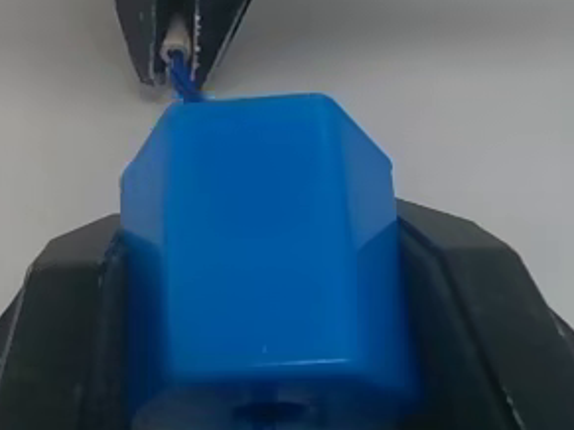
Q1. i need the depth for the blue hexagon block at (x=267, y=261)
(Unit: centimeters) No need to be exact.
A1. 8 cm

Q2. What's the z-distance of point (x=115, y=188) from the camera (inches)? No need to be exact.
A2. 4 in

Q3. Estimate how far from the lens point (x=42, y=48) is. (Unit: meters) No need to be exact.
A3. 0.12 m

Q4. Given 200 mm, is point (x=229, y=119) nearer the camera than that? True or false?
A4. true

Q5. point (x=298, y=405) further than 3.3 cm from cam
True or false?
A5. true

